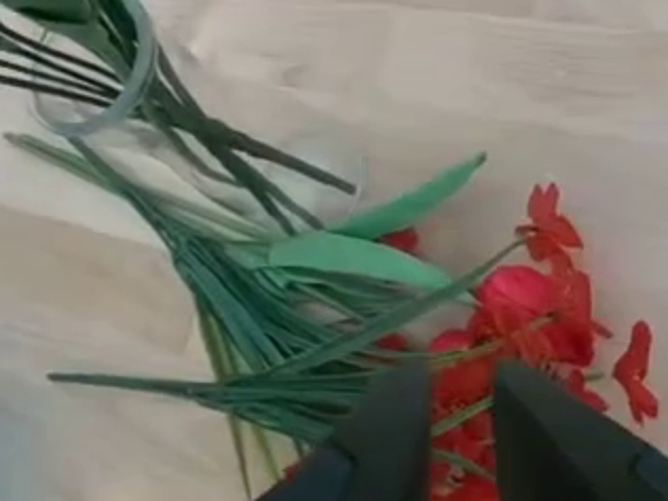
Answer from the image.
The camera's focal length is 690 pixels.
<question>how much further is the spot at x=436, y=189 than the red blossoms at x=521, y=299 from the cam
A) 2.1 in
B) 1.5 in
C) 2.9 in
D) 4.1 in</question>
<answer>B</answer>
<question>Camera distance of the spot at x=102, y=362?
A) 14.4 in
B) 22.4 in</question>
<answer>A</answer>
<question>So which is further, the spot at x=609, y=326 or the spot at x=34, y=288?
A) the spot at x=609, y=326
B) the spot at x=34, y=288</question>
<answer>B</answer>
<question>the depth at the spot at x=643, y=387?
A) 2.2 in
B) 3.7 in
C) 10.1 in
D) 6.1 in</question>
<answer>C</answer>
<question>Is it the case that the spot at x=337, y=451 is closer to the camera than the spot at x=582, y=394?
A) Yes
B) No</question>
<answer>A</answer>
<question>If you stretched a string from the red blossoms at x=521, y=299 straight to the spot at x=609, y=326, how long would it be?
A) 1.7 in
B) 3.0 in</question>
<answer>A</answer>
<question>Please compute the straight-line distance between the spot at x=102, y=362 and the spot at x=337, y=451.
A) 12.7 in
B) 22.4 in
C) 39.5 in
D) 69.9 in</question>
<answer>A</answer>
